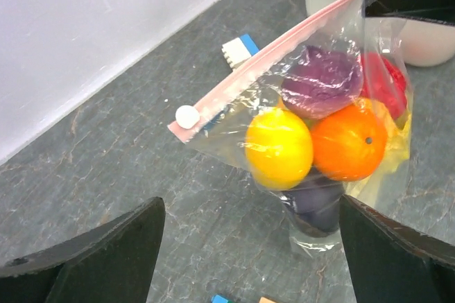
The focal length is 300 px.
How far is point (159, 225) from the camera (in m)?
0.141
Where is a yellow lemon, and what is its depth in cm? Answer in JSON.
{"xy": [279, 145], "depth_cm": 25.9}
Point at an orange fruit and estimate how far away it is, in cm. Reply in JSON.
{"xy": [348, 134], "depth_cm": 27.1}
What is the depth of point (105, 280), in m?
0.090
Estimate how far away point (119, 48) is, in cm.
66.6
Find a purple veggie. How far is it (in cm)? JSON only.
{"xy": [322, 84], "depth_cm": 25.0}
